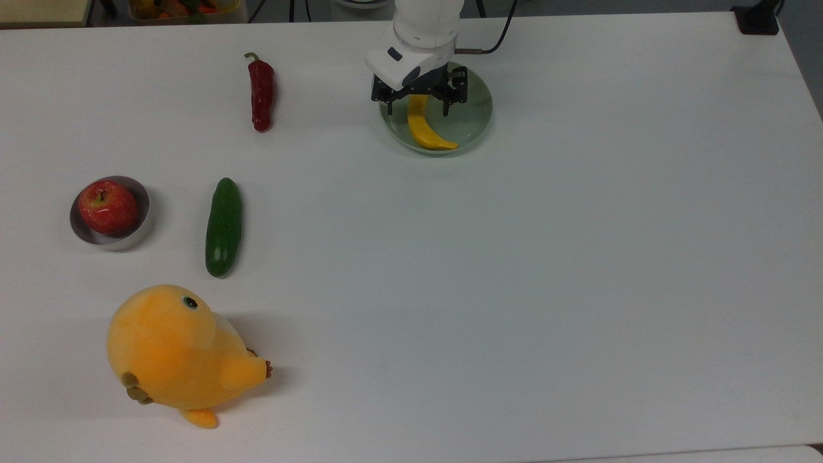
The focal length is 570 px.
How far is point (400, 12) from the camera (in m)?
0.711
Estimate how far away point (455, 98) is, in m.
0.912
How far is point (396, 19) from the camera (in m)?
0.735
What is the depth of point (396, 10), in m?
0.733
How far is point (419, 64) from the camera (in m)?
0.751
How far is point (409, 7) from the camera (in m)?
0.680
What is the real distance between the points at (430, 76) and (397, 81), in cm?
8.0
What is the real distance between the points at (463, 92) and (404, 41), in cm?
17.3
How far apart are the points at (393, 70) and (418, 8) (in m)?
0.094
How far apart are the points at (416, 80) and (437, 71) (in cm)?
3.3
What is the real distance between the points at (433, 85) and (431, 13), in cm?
16.0
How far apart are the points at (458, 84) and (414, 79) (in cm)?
8.5
